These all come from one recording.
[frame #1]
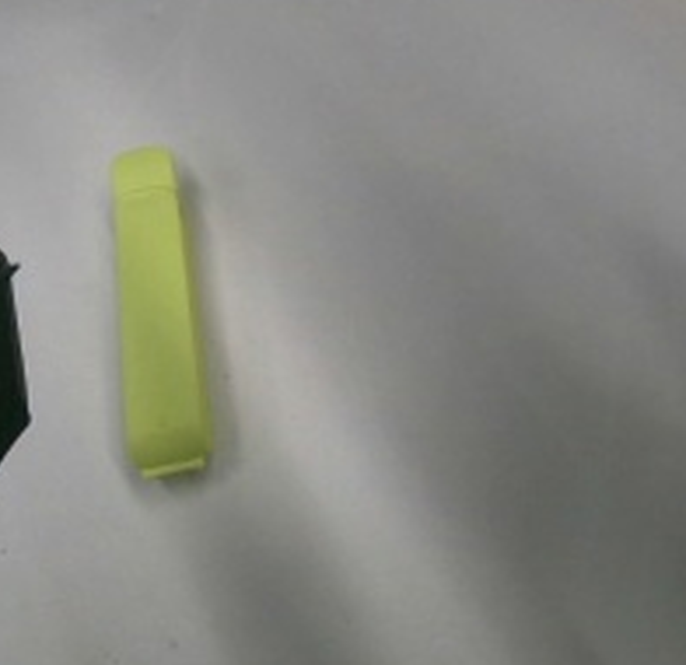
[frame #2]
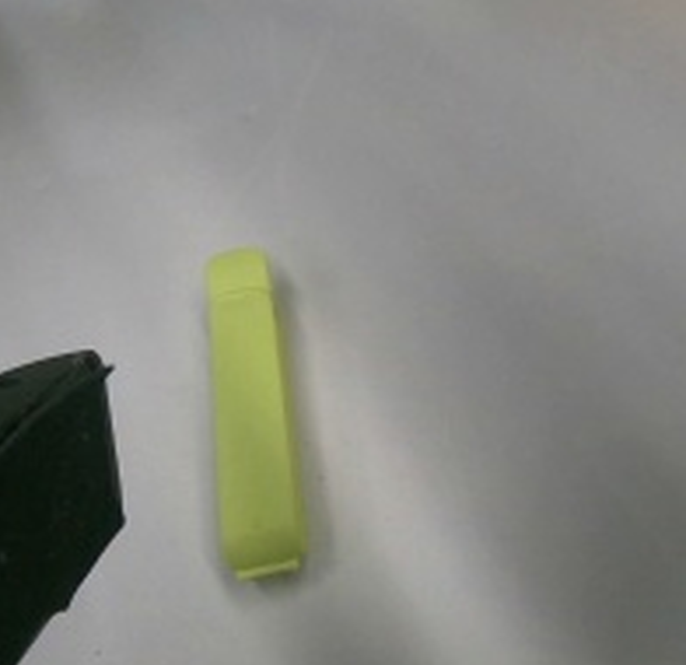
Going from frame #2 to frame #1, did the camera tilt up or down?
Down
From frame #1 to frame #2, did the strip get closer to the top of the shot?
No
